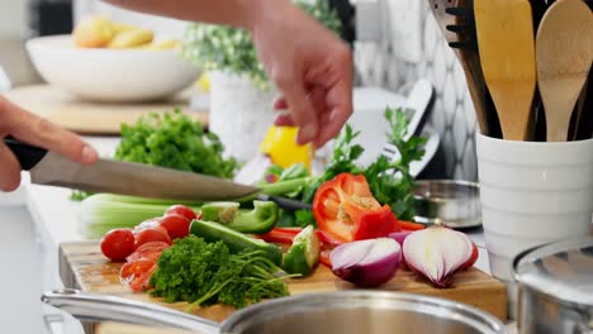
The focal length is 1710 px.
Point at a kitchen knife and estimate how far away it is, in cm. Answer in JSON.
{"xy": [133, 179], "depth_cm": 172.3}
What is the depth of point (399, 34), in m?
2.215
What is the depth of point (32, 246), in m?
2.165
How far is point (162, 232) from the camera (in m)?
1.633
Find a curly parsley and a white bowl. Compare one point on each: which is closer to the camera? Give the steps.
Curly parsley: pixel (174, 144), depth: about 197.7 cm
White bowl: pixel (110, 70), depth: about 255.1 cm
Depths: 197.7 < 255.1
Closer to the camera: curly parsley
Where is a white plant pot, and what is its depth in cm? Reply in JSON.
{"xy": [240, 113], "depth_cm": 224.1}
